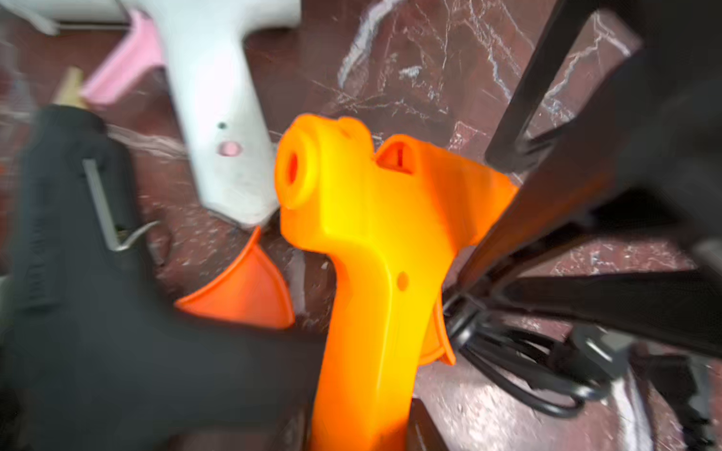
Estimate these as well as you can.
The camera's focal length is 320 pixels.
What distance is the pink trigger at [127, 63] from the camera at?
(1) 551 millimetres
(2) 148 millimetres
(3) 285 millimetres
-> 2
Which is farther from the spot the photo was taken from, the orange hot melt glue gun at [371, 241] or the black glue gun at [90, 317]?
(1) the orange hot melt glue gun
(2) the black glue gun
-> 2
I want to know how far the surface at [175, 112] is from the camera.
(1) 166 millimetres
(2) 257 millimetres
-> 1
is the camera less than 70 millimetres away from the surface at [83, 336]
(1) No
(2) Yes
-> 1
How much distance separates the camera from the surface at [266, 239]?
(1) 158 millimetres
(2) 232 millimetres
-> 1
